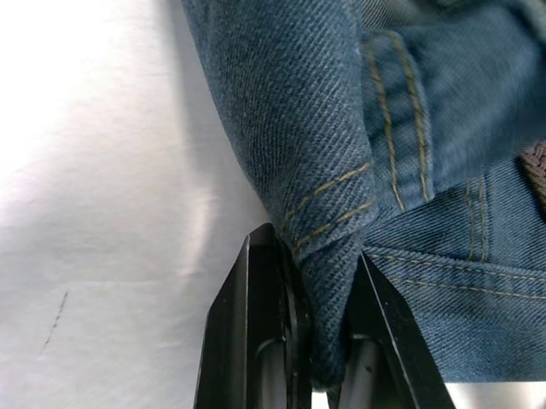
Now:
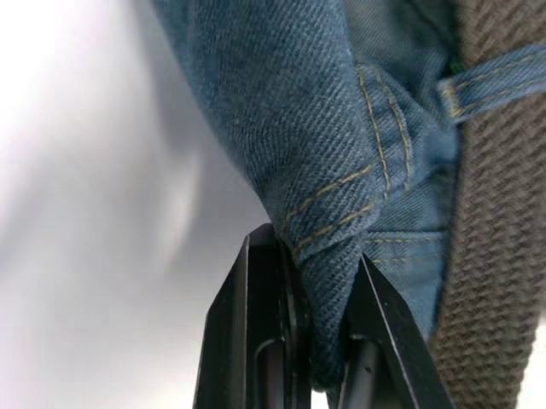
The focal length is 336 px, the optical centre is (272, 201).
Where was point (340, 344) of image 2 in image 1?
on the gripper
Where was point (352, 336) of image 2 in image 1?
on the gripper
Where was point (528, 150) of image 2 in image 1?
out of view
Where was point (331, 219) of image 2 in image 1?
moved
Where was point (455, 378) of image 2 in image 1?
out of view
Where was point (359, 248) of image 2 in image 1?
on the gripper
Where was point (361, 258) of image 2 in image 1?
on the gripper
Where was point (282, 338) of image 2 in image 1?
on the gripper
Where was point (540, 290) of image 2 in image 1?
out of view
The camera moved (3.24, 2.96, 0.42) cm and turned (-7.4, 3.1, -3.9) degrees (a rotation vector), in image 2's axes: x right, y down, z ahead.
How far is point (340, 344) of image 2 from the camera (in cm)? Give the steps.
Match in image 1: it moves with the camera, so can't triangulate
Depth by eye ≈ 6.0 cm
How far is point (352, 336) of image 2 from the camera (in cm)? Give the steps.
Match in image 1: it moves with the camera, so can't triangulate
Depth by eye ≈ 5.6 cm
